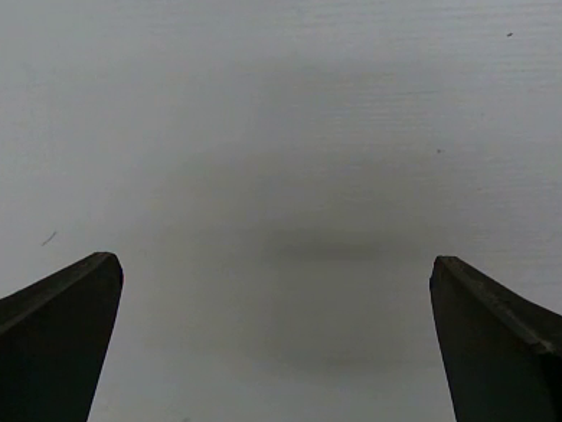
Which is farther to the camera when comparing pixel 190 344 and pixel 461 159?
pixel 190 344

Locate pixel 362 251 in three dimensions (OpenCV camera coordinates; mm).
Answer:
(42, 21, 292)

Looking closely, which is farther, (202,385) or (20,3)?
(202,385)

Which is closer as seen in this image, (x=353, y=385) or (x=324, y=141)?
(x=324, y=141)

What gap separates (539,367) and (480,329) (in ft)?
0.087

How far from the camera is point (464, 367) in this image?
11.9 centimetres

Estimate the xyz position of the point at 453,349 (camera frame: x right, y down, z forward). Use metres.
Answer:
(0.039, 0.032, 0.129)

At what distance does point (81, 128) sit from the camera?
29.9 cm

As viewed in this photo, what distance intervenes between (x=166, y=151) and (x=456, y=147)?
145 millimetres

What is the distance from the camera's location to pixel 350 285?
299mm

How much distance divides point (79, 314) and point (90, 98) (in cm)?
19.4

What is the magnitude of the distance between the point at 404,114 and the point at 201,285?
143 mm

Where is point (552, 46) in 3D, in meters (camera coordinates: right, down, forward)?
(0.121, -0.073, 0.246)

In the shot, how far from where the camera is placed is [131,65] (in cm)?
28.4

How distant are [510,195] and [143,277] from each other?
200 millimetres

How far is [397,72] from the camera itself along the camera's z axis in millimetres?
262

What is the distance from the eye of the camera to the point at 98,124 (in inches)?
11.69

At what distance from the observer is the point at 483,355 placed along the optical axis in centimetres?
10.8

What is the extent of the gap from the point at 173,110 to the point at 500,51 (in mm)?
159

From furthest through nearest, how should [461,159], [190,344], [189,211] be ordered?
[190,344]
[189,211]
[461,159]

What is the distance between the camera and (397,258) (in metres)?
0.290

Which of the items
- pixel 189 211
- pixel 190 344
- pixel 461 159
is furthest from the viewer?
pixel 190 344

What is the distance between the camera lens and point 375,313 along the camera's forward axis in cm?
30.1
